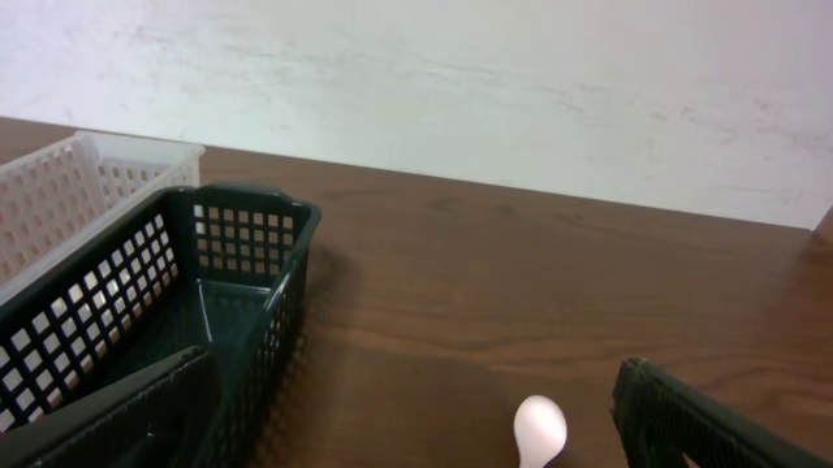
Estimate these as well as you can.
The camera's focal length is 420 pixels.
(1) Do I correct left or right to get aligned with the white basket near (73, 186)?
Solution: left
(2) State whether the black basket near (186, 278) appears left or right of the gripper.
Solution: left
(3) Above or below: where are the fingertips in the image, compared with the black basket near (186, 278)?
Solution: below
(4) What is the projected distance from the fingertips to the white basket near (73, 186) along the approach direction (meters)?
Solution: 0.282 m
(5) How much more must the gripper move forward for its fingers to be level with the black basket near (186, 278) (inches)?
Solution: 8.9 in
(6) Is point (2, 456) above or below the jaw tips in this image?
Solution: below
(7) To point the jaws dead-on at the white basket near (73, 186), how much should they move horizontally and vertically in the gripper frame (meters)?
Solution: 0.304 m to the left, 0.047 m down
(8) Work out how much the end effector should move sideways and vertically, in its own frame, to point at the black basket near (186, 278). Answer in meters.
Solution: 0.188 m to the left, 0.108 m down
